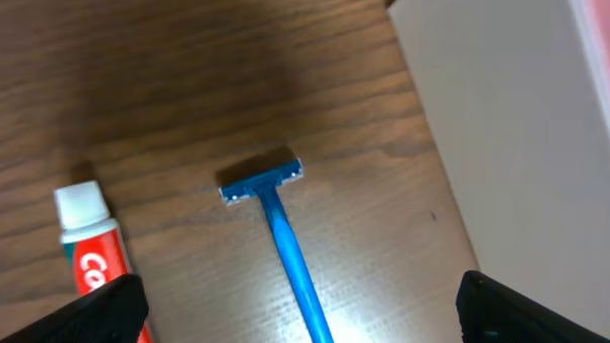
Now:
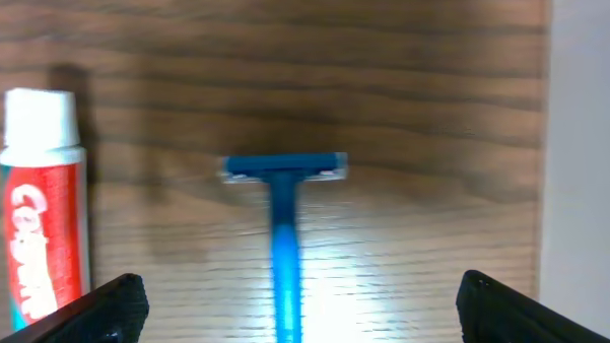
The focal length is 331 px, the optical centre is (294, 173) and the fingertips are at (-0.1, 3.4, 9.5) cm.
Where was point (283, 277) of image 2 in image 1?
[290, 258]
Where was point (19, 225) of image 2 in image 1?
[91, 284]
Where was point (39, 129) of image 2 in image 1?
[84, 211]
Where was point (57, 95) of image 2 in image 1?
[90, 184]
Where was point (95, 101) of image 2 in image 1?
[106, 183]
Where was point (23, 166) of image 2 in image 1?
[83, 240]
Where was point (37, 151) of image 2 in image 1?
[87, 227]
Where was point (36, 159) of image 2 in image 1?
[89, 233]
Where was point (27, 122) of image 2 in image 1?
[75, 208]
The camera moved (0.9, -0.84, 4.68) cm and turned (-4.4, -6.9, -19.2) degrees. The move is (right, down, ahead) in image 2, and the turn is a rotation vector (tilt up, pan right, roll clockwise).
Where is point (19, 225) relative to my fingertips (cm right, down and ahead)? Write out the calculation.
Same point in image 1: (91, 284)
Lens distortion: small
Corrected for the turn = (91, 284) rotated by (4.4, 6.9, 19.2) degrees = (126, 190)
Disparity in x = 126 − 19 = 107 px
Pixels from centre = 126 − 294 = -168 px
Depth = (focal length × move right − pixels from centre × move ahead) ÷ disparity = (331 × 0.9 − (-168) × 4.68) ÷ 107 = (297.9 − (-786.24)) ÷ 107 = 1084.14 ÷ 107 = 10.1 cm
Right of the camera = (x − centre x) × depth ÷ focal length = (19 − 294) × 10.1 ÷ 331 = -8.4 cm
Down from the camera = (y − centre y) × depth ÷ focal length = (225 − 173) × 10.1 ÷ 331 = 1.6 cm
From the fingertips = (right, down, depth) − fingertips = (-8.4, 1.6, 10.1) − (-0.1, 3.4, 9.5) = (-8.3, -1.8, 0.6) cm
If I closed now, would that point be between the fingertips? no
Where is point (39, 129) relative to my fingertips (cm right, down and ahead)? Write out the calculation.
Same point in image 1: (84, 211)
Lens distortion: small
Corrected for the turn = (84, 211) rotated by (4.4, 6.9, 19.2) degrees = (139, 124)
Disparity in x = 139 − 39 = 100 px
Pixels from centre = 139 − 294 = -155 px
Depth = (focal length × move right − pixels from centre × move ahead) ÷ disparity = (331 × 0.9 − (-155) × 4.68) ÷ 100 = (297.9 − (-725.4)) ÷ 100 = 1023.3 ÷ 100 = 10.2 cm
Right of the camera = (x − centre x) × depth ÷ focal length = (39 − 294) × 10.2 ÷ 331 = -7.9 cm
Down from the camera = (y − centre y) × depth ÷ focal length = (129 − 173) × 10.2 ÷ 331 = -1.4 cm
From the fingertips = (right, down, depth) − fingertips = (-7.9, -1.4, 10.2) − (-0.1, 3.4, 9.5) = (-7.8, -4.8, 0.7) cm
If I closed now, would that point be between the fingertips? no
